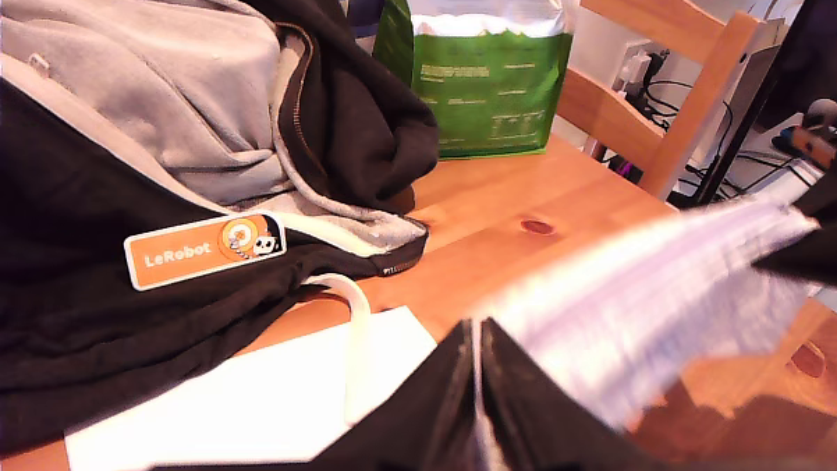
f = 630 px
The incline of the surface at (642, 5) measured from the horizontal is 81 degrees.
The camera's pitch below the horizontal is 38 degrees.
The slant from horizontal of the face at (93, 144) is 65 degrees.
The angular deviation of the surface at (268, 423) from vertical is 90 degrees.
